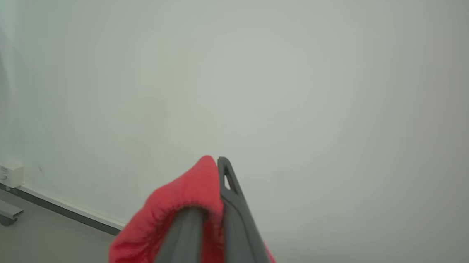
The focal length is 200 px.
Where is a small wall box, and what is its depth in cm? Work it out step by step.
Pixel: (10, 174)
Endpoints: (10, 159), (11, 188)
Span in the image = sqrt((11 - 10)**2 + (188 - 159)**2) = 29 px
Actual span ~ 12.1 cm
Distance from the camera = focal length * actual span / span in the image = 200 * 12.1 / 29 = 83.4 cm
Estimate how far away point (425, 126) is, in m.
0.493
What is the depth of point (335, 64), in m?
0.508
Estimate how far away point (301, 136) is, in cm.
56.8
